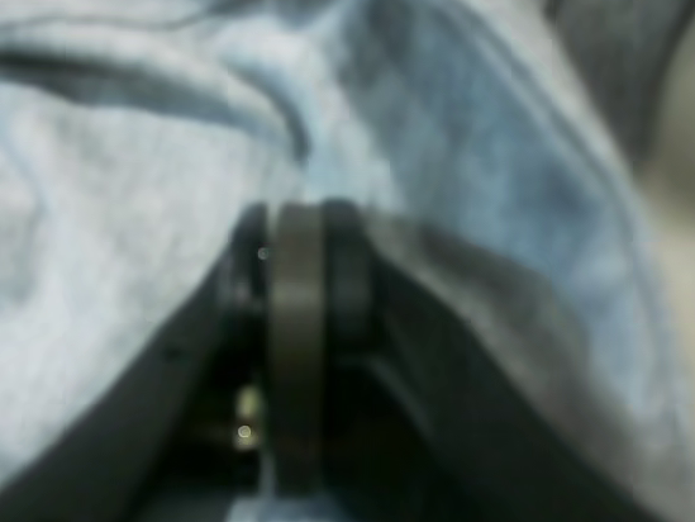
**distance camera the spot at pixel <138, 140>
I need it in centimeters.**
13.1 cm.

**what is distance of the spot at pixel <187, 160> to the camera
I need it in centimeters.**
12.9 cm.

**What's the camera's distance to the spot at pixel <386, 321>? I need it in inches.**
3.5 in.

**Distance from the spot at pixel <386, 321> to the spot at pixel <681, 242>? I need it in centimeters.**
5.6 cm.

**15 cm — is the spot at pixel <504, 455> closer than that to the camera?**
Yes.

